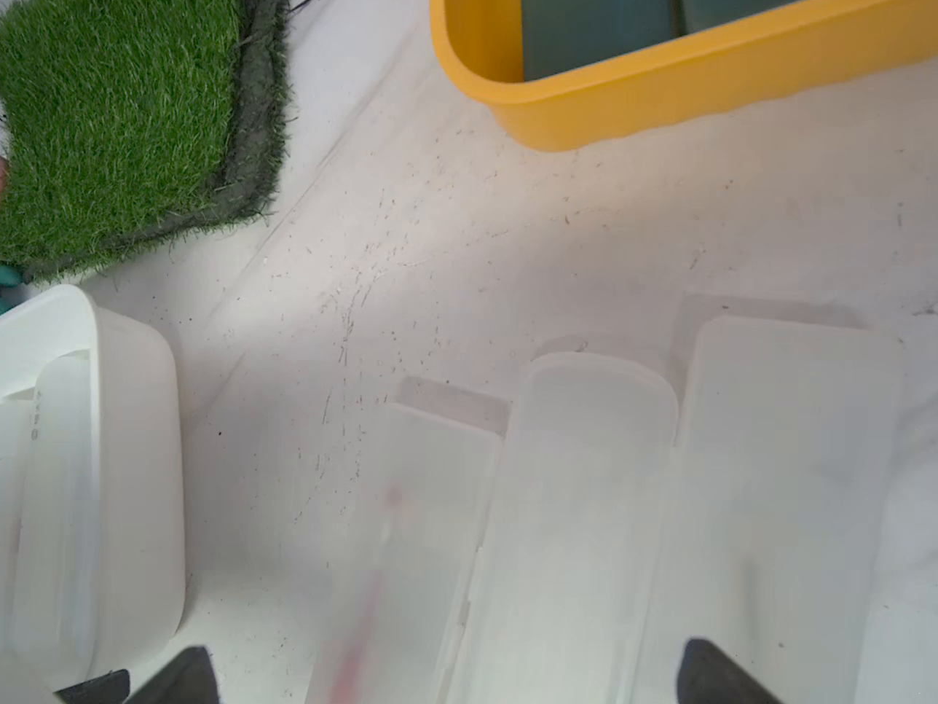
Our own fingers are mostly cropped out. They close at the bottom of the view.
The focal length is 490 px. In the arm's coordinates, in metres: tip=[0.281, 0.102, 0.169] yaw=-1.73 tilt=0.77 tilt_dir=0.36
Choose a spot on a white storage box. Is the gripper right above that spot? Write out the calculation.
White storage box: at (121, 593)
Spot straight below the gripper: (584, 566)
Offset right in the picture ≈ -0.254 m
Offset up in the picture ≈ -0.025 m
Picture right, in the arm's axes = (cos(yaw), sin(yaw)) = (cos(-1.73), sin(-1.73)) = (-0.159, -0.987)
Picture up, in the arm's axes = (-sin(yaw), cos(yaw)) = (0.987, -0.159)
Move = offset right × picture right + offset up × picture up = -0.254 × (-0.159, -0.987) + (-0.025) × (0.987, -0.159) = (0.016, 0.255) m
Goal = tip + move = (0.281, 0.102) + (0.016, 0.255) = (0.297, 0.357) m
Distance to move = √(0.016² + 0.255²) = 0.256 m
Lined up (within 0.02 m)? 0.256 ≥ 0.02, so no
